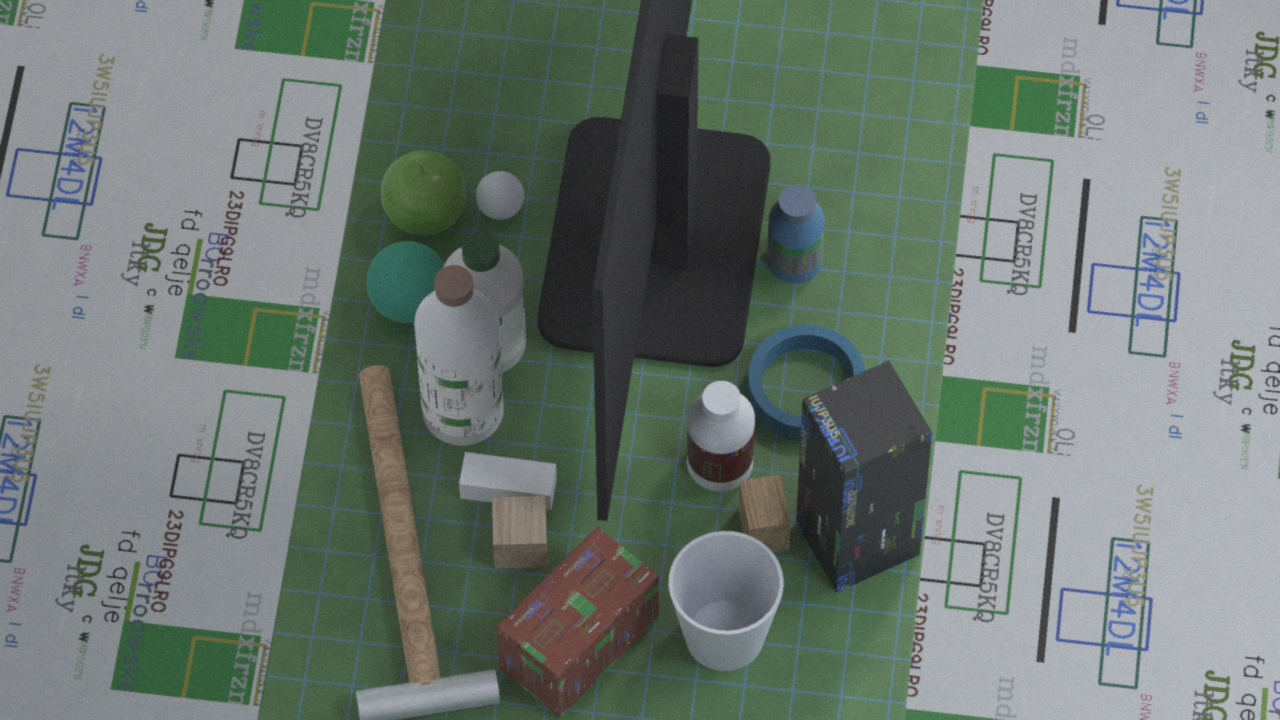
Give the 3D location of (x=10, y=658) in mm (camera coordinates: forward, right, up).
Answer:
(4945, -616, -292)

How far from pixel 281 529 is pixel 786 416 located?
1.066m

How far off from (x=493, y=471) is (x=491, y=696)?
7.70 inches

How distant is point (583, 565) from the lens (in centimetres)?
394.2

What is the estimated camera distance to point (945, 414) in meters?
5.072

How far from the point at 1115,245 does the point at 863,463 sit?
4.530 ft

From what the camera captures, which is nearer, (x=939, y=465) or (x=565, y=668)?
(x=565, y=668)

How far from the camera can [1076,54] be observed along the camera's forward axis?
527.6 centimetres

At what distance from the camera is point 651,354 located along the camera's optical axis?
411.0cm

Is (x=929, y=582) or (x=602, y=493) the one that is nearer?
(x=602, y=493)

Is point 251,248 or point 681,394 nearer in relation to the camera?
point 681,394

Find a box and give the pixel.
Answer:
(578, 621)

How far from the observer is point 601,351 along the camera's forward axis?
3724 millimetres

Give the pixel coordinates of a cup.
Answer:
(725, 597)

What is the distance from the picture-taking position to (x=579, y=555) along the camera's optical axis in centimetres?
394.6

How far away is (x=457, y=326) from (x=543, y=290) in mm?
215

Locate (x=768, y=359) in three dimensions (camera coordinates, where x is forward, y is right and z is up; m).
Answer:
(4.105, 0.104, 0.000)

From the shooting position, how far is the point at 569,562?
394.4 cm

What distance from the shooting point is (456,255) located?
4027 mm
